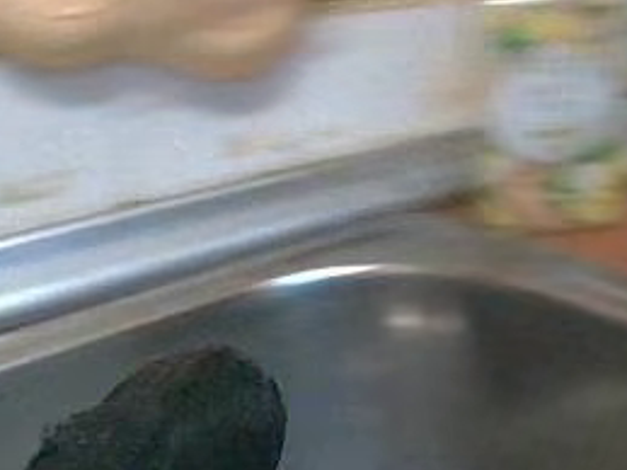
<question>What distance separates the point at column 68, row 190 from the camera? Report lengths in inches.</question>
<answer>The camera is 19.9 in from the point at column 68, row 190.</answer>
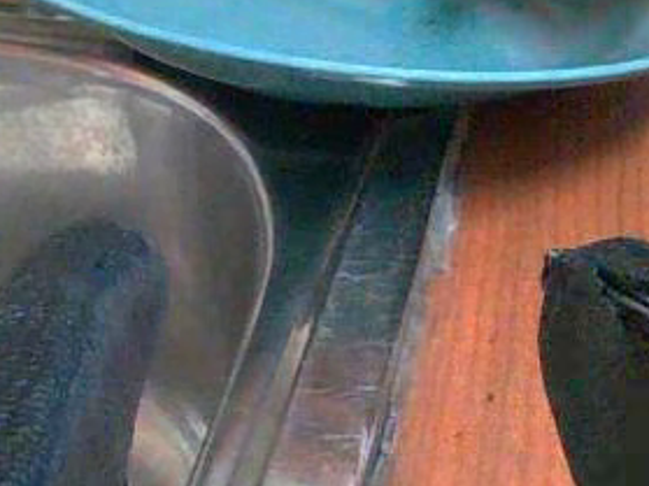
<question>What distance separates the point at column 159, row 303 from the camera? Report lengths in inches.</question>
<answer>The camera is 4.1 in from the point at column 159, row 303.</answer>
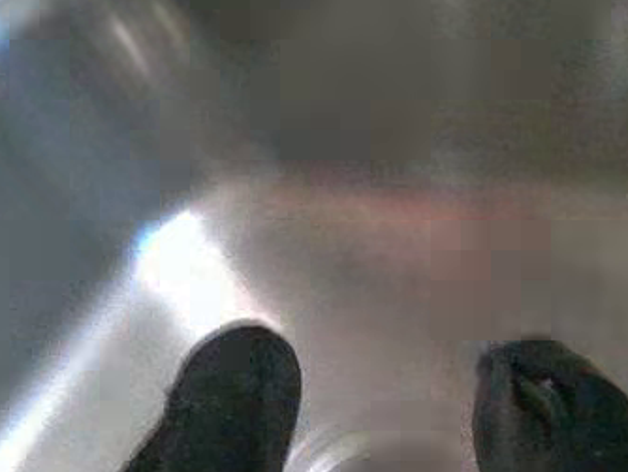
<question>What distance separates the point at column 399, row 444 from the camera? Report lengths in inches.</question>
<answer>The camera is 11.2 in from the point at column 399, row 444.</answer>
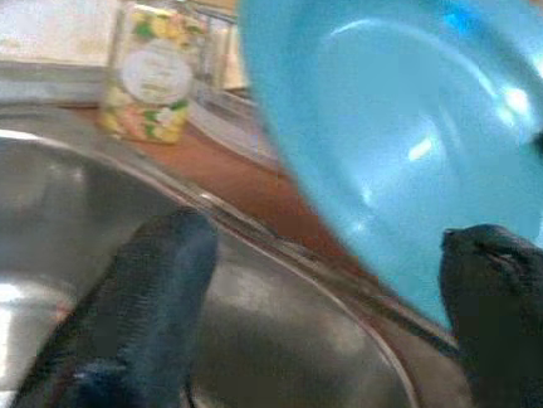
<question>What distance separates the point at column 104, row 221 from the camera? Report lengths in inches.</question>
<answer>The camera is 16.4 in from the point at column 104, row 221.</answer>
